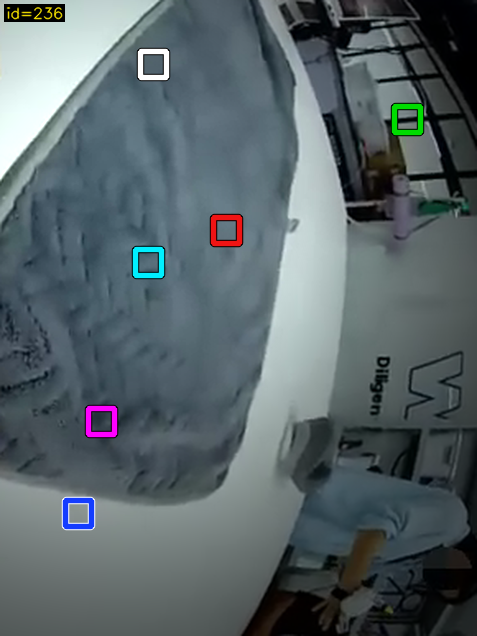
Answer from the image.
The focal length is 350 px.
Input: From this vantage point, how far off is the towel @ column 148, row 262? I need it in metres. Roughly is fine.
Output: 0.20
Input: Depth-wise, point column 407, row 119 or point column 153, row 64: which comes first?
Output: point column 153, row 64
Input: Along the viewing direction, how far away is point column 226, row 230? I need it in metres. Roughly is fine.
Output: 0.30
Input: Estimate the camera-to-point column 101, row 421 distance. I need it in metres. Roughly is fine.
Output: 0.18
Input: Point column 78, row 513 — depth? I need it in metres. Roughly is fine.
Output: 0.18
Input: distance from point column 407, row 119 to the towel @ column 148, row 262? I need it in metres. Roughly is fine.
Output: 4.68
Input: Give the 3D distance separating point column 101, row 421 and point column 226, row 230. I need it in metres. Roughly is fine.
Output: 0.19
